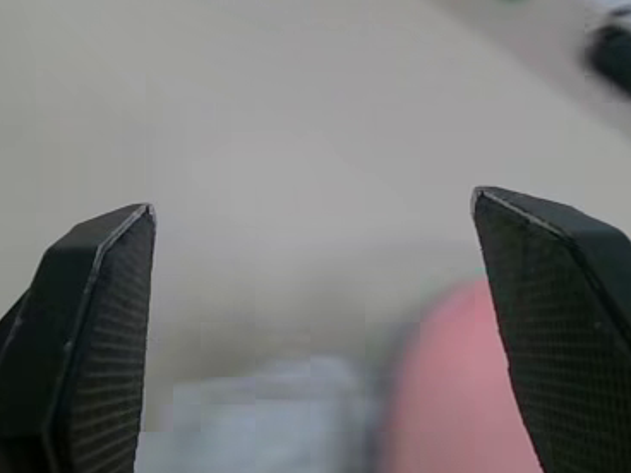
I'd like the distance from the camera to the spot at pixel (74, 280). Tell me briefly. -> The camera is 7.0 cm from the spot at pixel (74, 280).
how far away is the spot at pixel (132, 227) from the camera in this shot
Tell me briefly. -> 8.5 cm from the camera.
From where the camera is, is the spot at pixel (299, 453) the more distant one compared to the spot at pixel (527, 323)? -> yes
Distance from the spot at pixel (606, 91) to the spot at pixel (74, 280)? Tell me briefly. -> Estimated: 46.3 cm.
